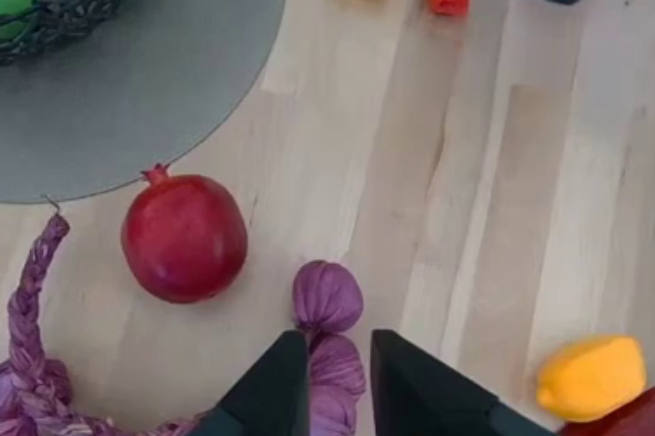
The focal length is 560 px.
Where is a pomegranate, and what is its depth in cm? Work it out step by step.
Position in the image: (184, 241)
Endpoints: (164, 300), (206, 176)
Apparent size = √((206 - 164)² + (300 - 176)²) = 131 px
True size ≈ 8.2 cm
Distance from the camera = focal length × true size / apparent size = 560 × 8.2 / 131 = 35.1 cm
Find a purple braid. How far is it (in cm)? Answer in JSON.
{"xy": [51, 400], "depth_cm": 33.6}
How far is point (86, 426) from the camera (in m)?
0.331
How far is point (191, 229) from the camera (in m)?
0.336
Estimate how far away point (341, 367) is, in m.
0.348
